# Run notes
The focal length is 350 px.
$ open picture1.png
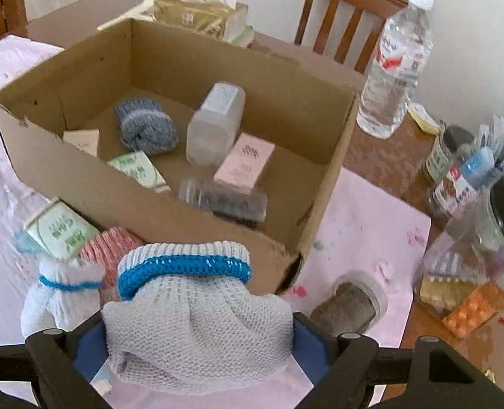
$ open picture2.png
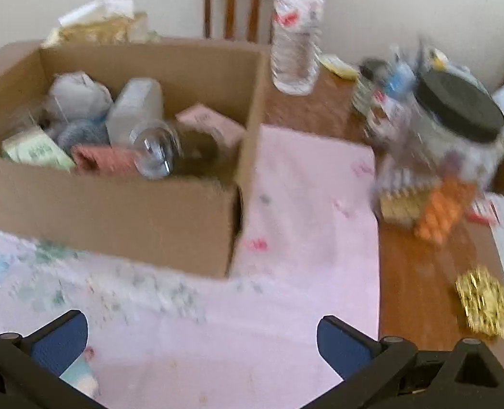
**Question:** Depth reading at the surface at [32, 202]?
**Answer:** 24.5cm

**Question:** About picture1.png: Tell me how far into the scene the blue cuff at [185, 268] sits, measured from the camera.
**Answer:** 13.1cm

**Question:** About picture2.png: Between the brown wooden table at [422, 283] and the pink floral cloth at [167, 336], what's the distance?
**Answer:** 23.3cm

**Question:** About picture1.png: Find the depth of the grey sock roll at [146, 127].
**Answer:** 34.9cm

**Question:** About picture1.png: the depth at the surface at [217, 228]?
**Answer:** 21.5cm

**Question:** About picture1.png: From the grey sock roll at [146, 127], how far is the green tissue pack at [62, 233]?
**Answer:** 13.8cm

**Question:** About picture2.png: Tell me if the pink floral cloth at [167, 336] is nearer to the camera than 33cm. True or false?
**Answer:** True

